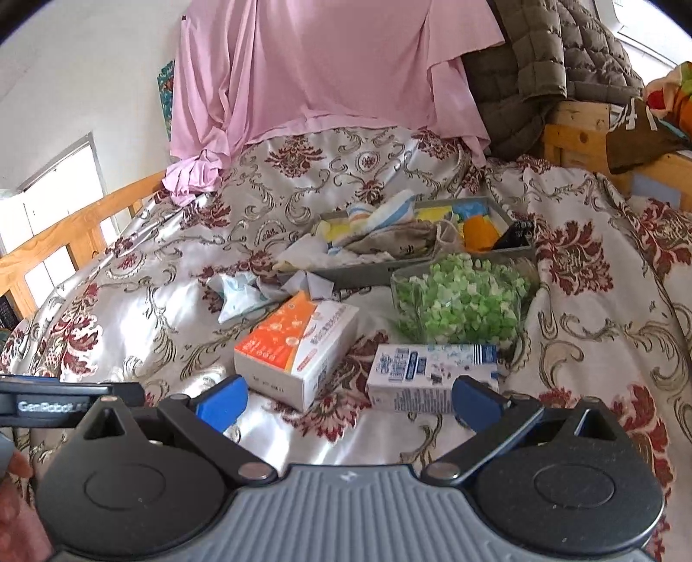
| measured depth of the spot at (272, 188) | 69.5 centimetres |
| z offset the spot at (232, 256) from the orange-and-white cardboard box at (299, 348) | 27.2 centimetres |
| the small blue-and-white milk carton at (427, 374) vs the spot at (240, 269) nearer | the small blue-and-white milk carton at (427, 374) |
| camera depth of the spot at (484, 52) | 61.5 centimetres |
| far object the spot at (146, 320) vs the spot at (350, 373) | the spot at (146, 320) |
